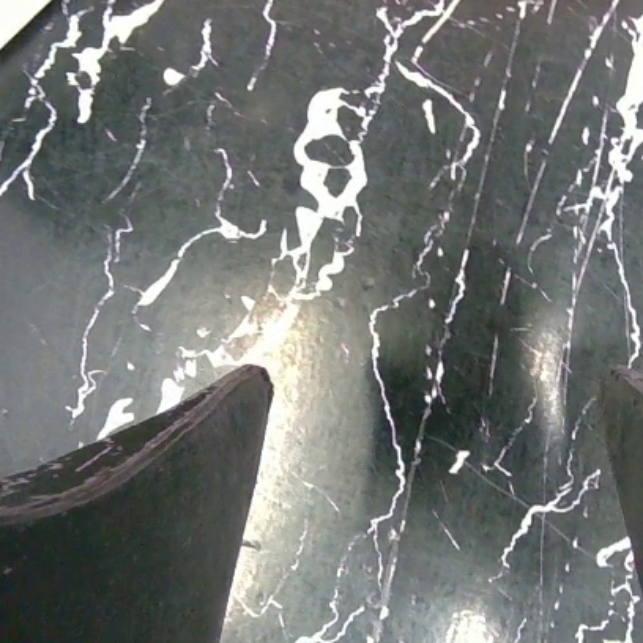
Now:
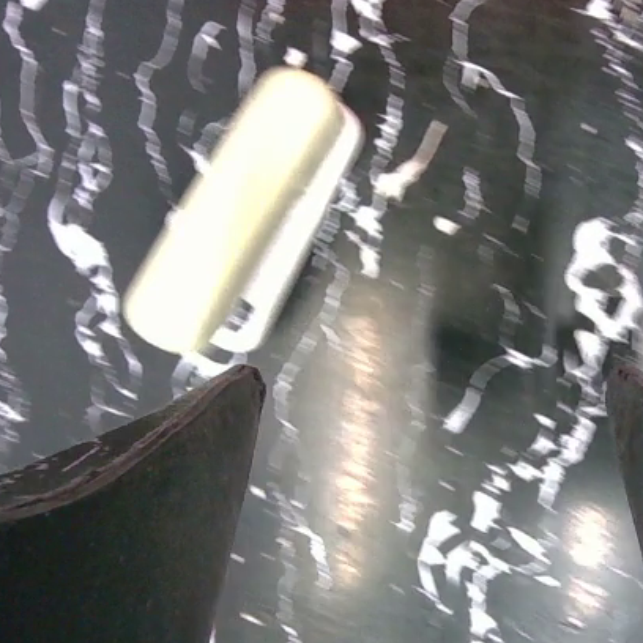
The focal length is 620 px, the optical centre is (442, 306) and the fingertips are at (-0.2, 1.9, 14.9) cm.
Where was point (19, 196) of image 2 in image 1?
out of view
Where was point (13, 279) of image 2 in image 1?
out of view
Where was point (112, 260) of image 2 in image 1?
out of view
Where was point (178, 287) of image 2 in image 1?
out of view
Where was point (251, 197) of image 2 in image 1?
out of view
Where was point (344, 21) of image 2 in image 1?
out of view
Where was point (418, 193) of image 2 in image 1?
[150, 39]
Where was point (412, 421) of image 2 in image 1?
[106, 290]
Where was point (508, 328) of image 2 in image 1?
[227, 198]
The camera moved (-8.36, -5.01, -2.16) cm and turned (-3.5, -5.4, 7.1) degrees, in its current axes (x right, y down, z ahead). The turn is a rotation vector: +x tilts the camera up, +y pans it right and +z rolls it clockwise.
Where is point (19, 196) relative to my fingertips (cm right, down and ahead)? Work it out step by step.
Same point in image 1: out of view, so can't triangulate
Depth ≈ 26.6 cm
Right of the camera ≈ -18.4 cm
Down from the camera ≈ -4.8 cm
From the fingertips = (right, down, depth) - fingertips = (-18.4, -4.8, 26.6) - (-0.2, 1.9, 14.9) = (-18.2, -6.7, 11.7) cm
Between the fingers? no
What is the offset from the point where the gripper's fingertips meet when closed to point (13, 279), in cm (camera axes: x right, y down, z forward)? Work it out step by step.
Same point in image 1: out of view, so can't triangulate
Depth ≈ 26.7 cm
Right of the camera ≈ -18.8 cm
Down from the camera ≈ -1.2 cm
From the fingertips = (right, down, depth) - fingertips = (-18.8, -1.2, 26.7) - (-0.2, 1.9, 14.9) = (-18.6, -3.1, 11.8) cm
Between the fingers? no
